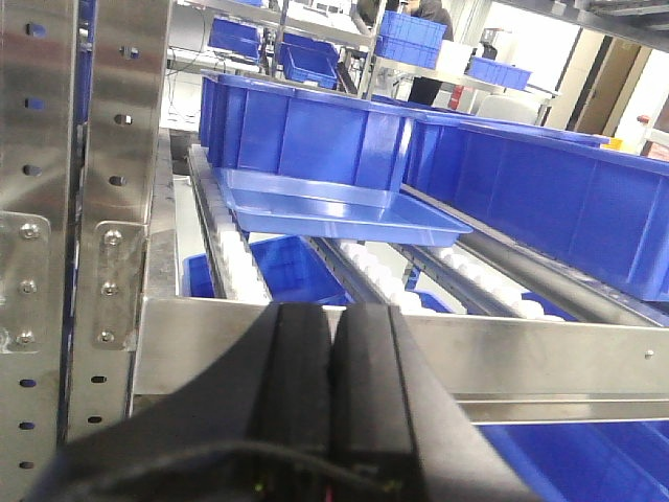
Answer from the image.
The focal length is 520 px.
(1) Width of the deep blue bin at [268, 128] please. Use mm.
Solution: Roughly 144 mm
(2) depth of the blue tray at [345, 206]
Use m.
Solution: Roughly 0.858 m
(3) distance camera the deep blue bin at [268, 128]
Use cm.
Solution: Roughly 84.6 cm
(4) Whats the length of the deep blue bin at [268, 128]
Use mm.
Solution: Roughly 340 mm
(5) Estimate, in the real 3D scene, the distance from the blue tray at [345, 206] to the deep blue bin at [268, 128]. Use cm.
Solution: Roughly 18.0 cm
